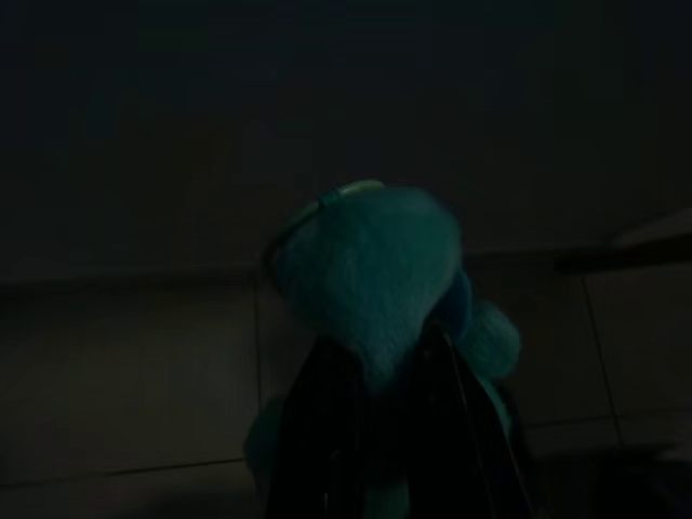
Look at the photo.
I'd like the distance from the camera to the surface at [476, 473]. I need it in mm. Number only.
64
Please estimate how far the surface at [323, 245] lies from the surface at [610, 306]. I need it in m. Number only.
0.864
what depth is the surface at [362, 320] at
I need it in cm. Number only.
8.3
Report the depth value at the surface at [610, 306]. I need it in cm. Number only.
79.3
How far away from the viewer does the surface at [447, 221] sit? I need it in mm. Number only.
98
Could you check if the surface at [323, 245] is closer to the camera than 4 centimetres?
No
